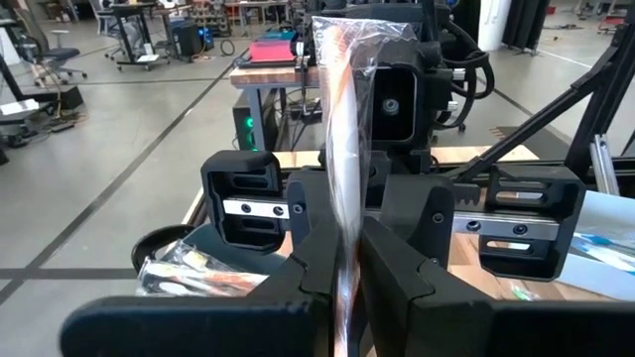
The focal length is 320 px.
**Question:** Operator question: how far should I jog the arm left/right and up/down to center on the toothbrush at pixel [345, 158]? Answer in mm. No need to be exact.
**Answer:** Left 2 mm, then up 29 mm

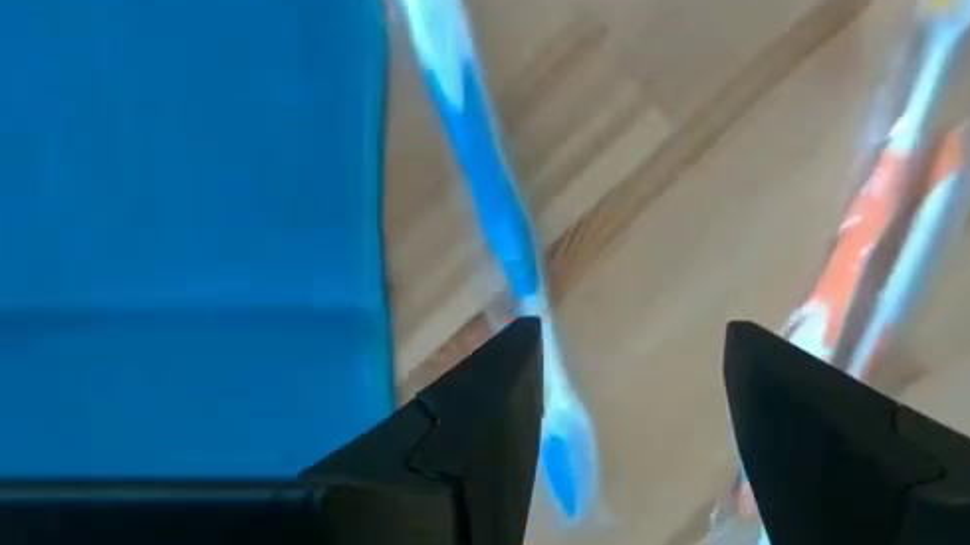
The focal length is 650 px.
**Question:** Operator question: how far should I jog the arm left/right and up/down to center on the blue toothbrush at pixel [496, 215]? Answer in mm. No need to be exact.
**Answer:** Left 30 mm, then up 5 mm

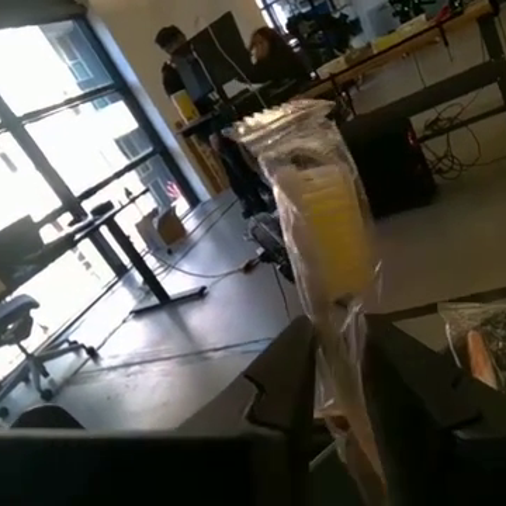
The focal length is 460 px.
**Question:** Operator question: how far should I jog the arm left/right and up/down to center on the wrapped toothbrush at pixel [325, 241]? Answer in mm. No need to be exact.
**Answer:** Left 5 mm, then up 23 mm

